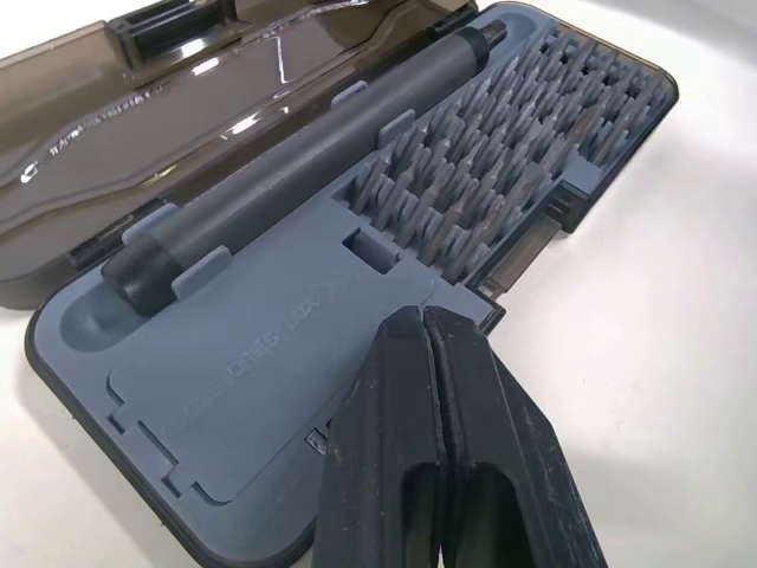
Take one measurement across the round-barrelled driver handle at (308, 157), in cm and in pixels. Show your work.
Real size ~ 1.6 cm
Edge pixels: (292, 136), (327, 182)
Size in the image = sqrt((327 - 292)**2 + (182 - 136)**2) = 58 px
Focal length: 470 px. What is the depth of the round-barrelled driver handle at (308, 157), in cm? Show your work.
Depth = focal length * real size / size in the image = 470 * 1.6 / 58 = 13.0 cm
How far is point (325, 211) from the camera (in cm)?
12.5
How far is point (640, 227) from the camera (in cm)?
15.2
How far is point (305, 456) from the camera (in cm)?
8.9
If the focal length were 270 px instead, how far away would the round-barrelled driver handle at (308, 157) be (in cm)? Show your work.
Depth = focal length * real size / size in the image = 270 * 1.6 / 58 = 7.4 cm
